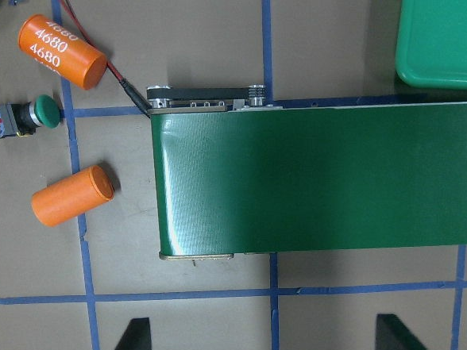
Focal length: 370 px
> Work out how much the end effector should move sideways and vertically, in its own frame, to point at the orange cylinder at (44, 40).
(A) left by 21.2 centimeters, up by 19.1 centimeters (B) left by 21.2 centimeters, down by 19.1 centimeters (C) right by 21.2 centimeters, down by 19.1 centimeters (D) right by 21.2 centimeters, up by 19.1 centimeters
(A)
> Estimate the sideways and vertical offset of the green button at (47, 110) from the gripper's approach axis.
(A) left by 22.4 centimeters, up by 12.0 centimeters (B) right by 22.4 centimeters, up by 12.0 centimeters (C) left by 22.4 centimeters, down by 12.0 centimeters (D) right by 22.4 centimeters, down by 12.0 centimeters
(A)
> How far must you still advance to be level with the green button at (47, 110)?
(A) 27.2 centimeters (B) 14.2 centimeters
(A)
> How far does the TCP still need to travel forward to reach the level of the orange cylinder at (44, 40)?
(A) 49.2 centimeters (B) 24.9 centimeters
(B)
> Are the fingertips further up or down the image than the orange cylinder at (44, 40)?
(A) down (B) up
(A)
